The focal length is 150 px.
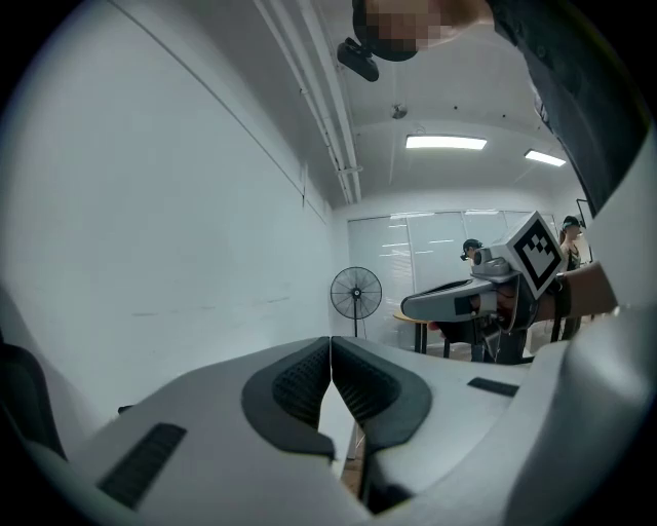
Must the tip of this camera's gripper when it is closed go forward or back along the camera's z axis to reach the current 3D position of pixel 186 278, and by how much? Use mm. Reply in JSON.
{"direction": "forward", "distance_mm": 390}

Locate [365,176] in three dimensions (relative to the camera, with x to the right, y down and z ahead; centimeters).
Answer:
(76.9, -176.2, 303.7)

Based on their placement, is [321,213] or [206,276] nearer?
[206,276]

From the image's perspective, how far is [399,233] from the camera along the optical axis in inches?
111.92

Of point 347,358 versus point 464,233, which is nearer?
point 347,358

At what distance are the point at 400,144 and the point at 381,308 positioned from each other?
9.759 ft

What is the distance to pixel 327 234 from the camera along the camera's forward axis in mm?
2605

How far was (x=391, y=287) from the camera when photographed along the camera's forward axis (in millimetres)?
2700

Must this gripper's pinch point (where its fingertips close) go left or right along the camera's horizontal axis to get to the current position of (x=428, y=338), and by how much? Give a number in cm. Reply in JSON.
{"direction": "right", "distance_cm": 163.4}

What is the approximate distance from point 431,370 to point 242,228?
3.322ft

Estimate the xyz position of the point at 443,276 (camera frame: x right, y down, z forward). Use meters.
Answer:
(2.097, 0.338, 2.465)

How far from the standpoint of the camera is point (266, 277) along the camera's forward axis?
3.429 feet

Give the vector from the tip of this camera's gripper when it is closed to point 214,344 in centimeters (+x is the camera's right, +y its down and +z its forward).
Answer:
(-55.8, 35.6, 46.7)

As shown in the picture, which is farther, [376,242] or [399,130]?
[376,242]

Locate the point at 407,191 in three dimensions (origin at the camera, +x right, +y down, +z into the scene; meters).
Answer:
(1.609, -1.401, 2.895)

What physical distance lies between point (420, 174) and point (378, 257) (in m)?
2.113

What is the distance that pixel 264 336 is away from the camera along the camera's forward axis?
37.07 inches

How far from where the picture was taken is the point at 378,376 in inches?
2.40

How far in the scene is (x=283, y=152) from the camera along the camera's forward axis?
1.333m

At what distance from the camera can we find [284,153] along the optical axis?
1348mm

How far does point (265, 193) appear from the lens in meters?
1.084

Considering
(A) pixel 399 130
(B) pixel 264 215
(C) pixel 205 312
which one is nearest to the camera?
(C) pixel 205 312

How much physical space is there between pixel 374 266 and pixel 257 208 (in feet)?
7.723

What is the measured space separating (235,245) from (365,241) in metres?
2.529

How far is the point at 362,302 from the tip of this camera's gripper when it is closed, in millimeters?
2325

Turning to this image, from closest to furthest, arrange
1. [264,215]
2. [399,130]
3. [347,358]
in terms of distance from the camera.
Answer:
[347,358], [264,215], [399,130]

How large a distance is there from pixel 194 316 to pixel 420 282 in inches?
119.63
